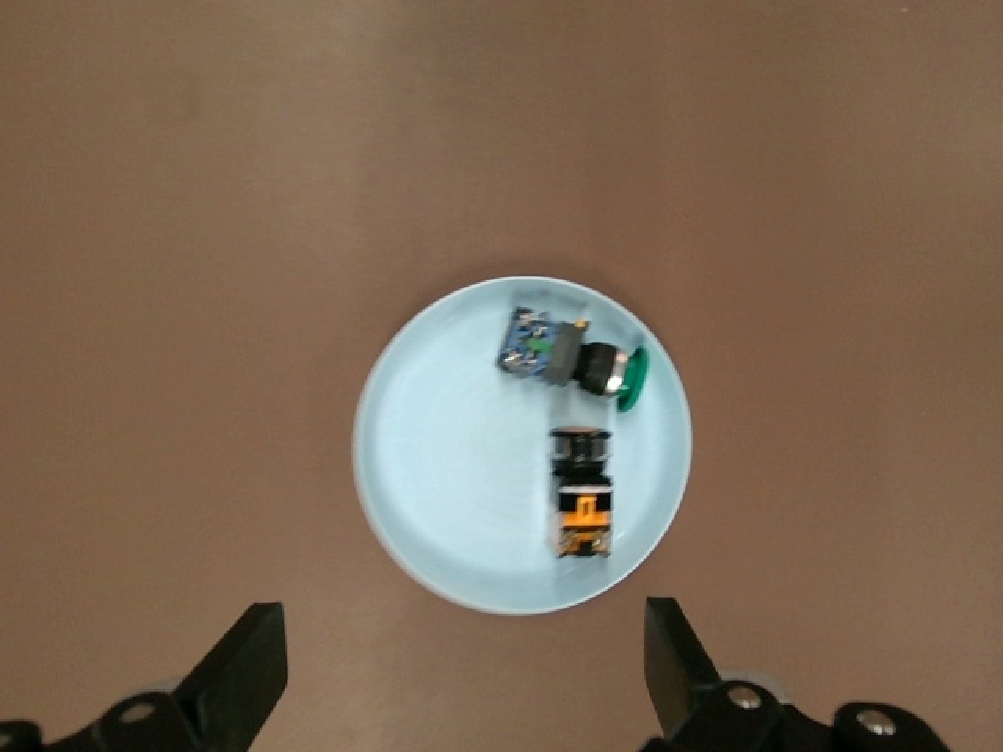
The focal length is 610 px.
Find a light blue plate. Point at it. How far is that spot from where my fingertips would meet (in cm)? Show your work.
Where the fingertips would meet: pixel (468, 612), depth: about 16.4 cm
Light blue plate: pixel (450, 442), depth: about 33.9 cm
Ahead = object depth - fingertip depth = 33.9 - 16.4 = 17.5 cm
Right of the fingertips: about -2.1 cm
Down from the fingertips: about -2.9 cm
Distance = sqrt(ahead^2 + right^2 + down^2) = sqrt(17.5^2 + (-2.1)^2 + (-2.9)^2) = 17.9 cm
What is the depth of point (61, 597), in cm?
32.0
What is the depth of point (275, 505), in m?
0.33
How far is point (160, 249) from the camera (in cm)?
32.0
